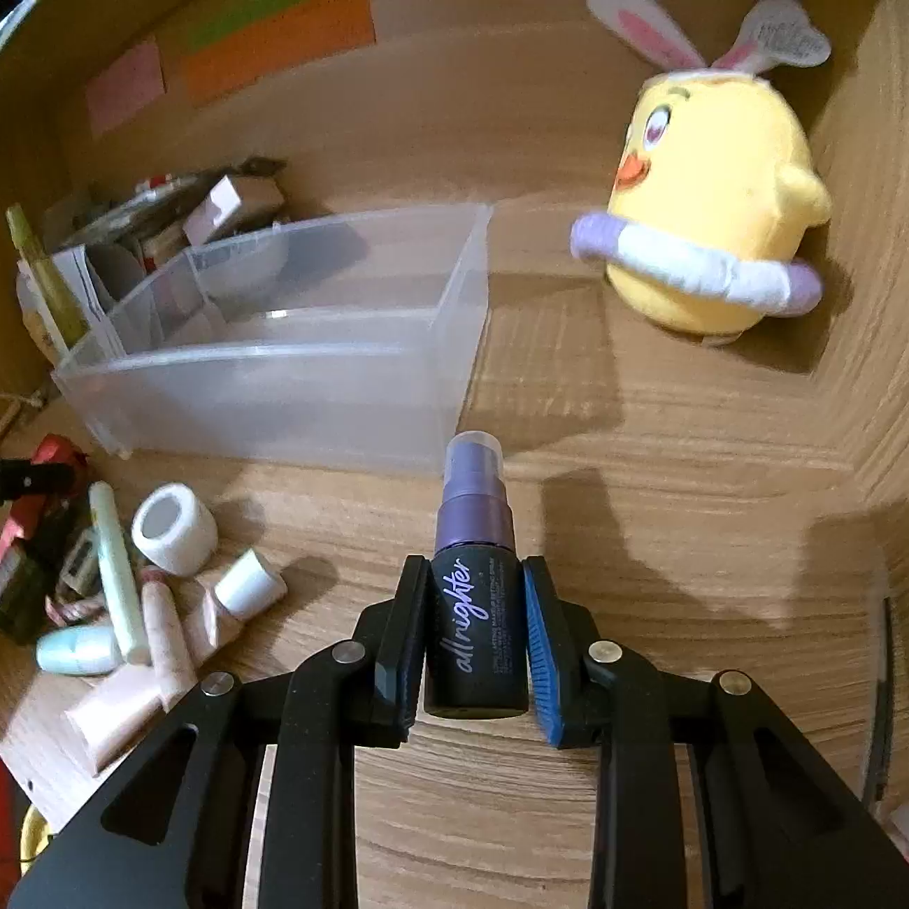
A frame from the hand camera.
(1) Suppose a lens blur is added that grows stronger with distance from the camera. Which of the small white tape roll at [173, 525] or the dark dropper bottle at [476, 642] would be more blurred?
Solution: the small white tape roll
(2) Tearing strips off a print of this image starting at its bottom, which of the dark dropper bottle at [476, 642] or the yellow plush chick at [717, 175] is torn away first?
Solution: the dark dropper bottle
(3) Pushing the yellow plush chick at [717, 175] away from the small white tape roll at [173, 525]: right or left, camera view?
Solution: right
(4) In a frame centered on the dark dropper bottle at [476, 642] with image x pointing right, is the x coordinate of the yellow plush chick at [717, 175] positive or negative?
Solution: positive
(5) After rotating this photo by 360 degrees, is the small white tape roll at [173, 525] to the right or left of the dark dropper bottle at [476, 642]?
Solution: left
